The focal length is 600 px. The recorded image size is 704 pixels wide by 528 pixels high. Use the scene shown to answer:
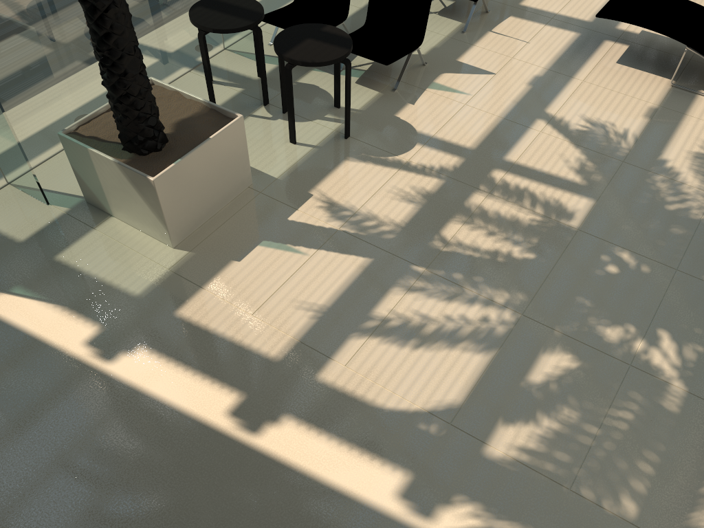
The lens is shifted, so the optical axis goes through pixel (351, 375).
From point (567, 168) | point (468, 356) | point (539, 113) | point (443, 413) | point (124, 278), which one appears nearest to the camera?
point (443, 413)

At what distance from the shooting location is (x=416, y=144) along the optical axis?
5639 mm

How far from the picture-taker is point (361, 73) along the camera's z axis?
636cm

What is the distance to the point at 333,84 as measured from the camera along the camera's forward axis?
622 centimetres

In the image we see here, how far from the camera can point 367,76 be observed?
20.7 feet

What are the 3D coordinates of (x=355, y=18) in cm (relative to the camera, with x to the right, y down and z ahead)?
(4, -420, 706)

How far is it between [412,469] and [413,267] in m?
1.74

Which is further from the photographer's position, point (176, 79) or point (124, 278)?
point (176, 79)

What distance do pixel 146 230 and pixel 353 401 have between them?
7.52 ft

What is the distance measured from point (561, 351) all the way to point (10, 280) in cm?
411

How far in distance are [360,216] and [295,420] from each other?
2.04 metres

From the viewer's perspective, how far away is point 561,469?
3.71 meters

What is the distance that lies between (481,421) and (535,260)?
1.62m

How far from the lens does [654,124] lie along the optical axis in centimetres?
592

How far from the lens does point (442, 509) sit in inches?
139

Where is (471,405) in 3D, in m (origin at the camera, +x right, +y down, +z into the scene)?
(0.79, 0.20, 3.97)

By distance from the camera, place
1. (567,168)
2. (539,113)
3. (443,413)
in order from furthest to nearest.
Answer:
(539,113), (567,168), (443,413)

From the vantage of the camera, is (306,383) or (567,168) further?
(567,168)

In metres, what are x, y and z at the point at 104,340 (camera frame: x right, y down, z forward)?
(-1.75, -0.25, 4.22)

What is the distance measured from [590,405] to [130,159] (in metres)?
3.72

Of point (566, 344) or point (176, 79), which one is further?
point (176, 79)

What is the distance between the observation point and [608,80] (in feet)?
20.9

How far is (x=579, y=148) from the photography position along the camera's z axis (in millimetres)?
5659
